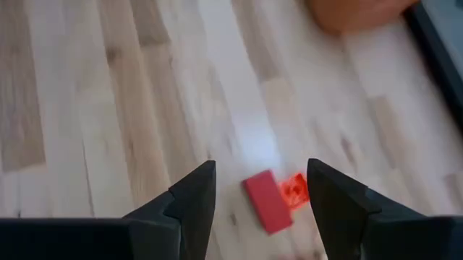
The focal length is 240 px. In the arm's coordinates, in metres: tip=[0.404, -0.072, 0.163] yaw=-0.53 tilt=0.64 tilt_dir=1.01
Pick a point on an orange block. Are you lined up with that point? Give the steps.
Orange block: at (296, 189)
Going straight down, the gripper lands at: (242, 188)
Gap right in the picture ≈ 0.056 m
Gap up in the picture ≈ -0.002 m
Picture right, in the arm's axes = (cos(yaw), sin(yaw)) = (cos(-0.53), sin(-0.53)) = (0.863, -0.506)
Picture up, in the arm's axes = (-sin(yaw), cos(yaw)) = (0.506, 0.863)
Move = gap right × picture right + gap up × picture up = 0.056 × (0.863, -0.506) + (-0.002) × (0.506, 0.863) = (0.047, -0.030) m
Goal = tip + move = (0.404, -0.072) + (0.047, -0.030) = (0.451, -0.102) m
Distance to move = √(0.047² + (-0.030)²) = 0.056 m
Lined up (within 0.02 m)? 0.056 ≥ 0.02, so no
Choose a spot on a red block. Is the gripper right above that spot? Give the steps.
Red block: at (268, 202)
Going straight down, the gripper lands at: (242, 188)
Gap right in the picture ≈ 0.024 m
Gap up in the picture ≈ -0.015 m
Picture right, in the arm's axes = (cos(yaw), sin(yaw)) = (cos(-0.53), sin(-0.53)) = (0.863, -0.506)
Picture up, in the arm's axes = (-sin(yaw), cos(yaw)) = (0.506, 0.863)
Move = gap right × picture right + gap up × picture up = 0.024 × (0.863, -0.506) + (-0.015) × (0.506, 0.863) = (0.013, -0.025) m
Goal = tip + move = (0.404, -0.072) + (0.013, -0.025) = (0.417, -0.097) m
Distance to move = √(0.013² + (-0.025)²) = 0.028 m
Lined up (within 0.02 m)? 0.028 ≥ 0.02, so no
